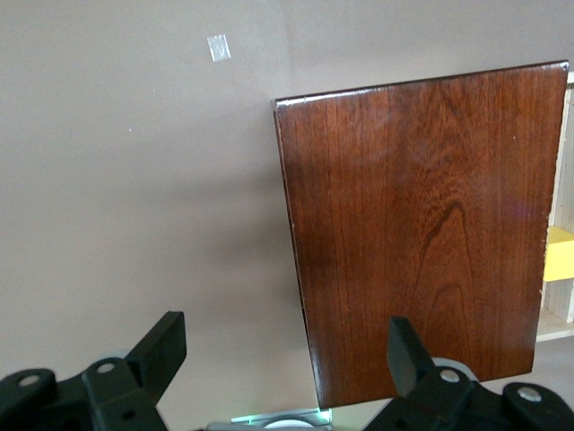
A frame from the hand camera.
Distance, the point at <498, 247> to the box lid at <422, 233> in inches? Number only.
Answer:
3.3
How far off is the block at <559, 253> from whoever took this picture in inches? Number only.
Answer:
15.8
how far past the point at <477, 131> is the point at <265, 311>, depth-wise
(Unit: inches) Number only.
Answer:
10.9
